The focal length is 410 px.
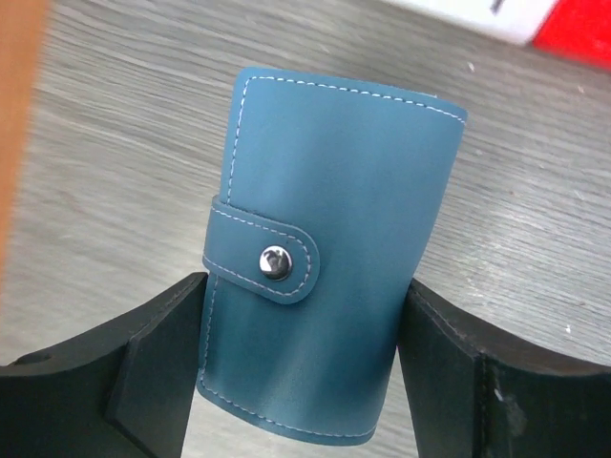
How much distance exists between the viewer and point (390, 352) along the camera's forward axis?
0.409 feet

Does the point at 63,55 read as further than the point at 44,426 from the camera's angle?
Yes

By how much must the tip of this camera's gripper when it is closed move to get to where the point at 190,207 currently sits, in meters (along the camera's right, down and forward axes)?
(-0.052, -0.030, 0.047)

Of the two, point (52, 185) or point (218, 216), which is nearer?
point (218, 216)

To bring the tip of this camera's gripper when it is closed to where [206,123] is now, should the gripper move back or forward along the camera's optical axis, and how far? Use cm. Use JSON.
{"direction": "forward", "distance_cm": 4.0}

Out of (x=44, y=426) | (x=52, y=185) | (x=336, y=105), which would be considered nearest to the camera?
(x=44, y=426)

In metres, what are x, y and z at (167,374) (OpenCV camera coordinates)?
(-0.035, 0.037, 0.103)

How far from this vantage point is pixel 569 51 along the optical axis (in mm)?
139

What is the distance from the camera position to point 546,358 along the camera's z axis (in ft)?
0.242

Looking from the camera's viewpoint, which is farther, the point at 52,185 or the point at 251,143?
the point at 52,185

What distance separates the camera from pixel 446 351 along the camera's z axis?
0.301ft

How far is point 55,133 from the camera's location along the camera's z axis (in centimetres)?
20.0

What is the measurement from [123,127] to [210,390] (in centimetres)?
13.3

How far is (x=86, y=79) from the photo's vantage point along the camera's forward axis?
194 mm

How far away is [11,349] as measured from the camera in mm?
222

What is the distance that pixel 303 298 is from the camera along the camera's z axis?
0.367ft

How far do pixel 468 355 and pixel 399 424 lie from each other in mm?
138

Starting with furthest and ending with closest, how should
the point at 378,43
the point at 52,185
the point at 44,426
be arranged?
the point at 52,185, the point at 378,43, the point at 44,426

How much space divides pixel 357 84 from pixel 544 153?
0.348ft

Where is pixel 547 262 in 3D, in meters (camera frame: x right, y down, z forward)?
(0.105, 0.015, 0.177)

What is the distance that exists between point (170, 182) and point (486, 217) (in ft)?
0.474

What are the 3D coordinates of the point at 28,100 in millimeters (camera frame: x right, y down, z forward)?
(-132, -61, 197)

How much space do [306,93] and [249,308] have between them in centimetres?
6.2

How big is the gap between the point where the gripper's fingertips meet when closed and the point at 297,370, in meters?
0.040

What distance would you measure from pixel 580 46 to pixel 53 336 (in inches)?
10.48

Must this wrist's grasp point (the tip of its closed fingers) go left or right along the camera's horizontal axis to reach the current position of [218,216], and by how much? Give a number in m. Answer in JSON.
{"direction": "left", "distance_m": 0.024}

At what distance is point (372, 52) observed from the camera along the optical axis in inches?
6.90
